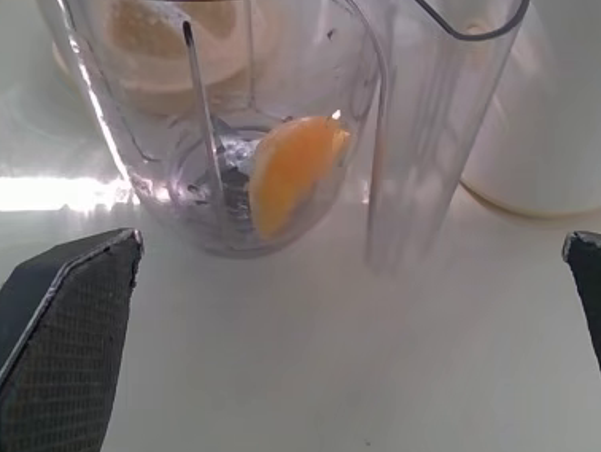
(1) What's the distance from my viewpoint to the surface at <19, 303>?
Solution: 6.9 cm
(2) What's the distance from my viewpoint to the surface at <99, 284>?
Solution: 8.2 cm
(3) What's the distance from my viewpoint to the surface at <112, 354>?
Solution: 8.7 cm
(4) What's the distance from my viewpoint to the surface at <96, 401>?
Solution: 8.1 cm
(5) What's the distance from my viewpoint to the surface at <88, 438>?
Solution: 7.7 cm
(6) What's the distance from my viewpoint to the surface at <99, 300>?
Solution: 8.1 cm
